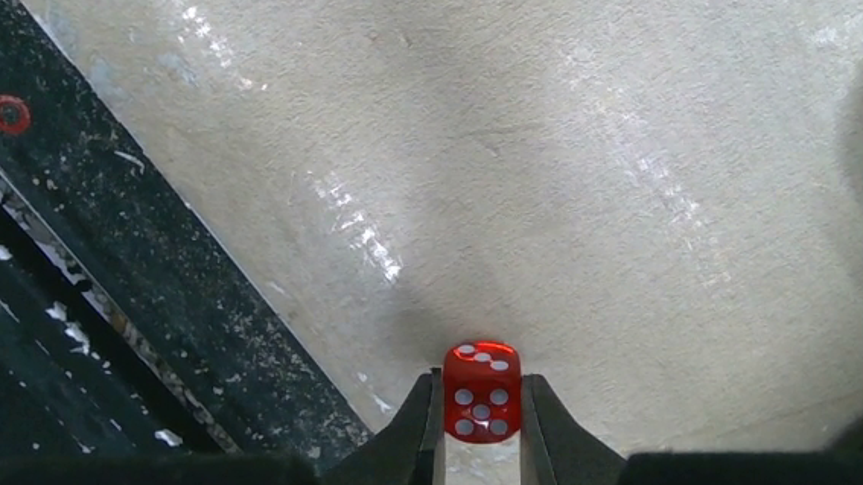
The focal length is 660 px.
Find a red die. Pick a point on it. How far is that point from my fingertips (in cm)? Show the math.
Where the fingertips would meet: pixel (485, 384), depth ≈ 14.6 cm
Red die: pixel (481, 364), depth ≈ 14.7 cm
Forward = object depth − fingertip depth = 14.7 − 14.6 = 0.1 cm
Right of the fingertips ≈ -0.1 cm
Down from the fingertips ≈ -0.4 cm
Total distance = √(forward² + right² + down²) = √(0.1² + (-0.1)² + (-0.4)²) = 0.4 cm
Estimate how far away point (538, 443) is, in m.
0.095
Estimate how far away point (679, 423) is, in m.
0.168
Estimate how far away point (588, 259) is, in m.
0.156
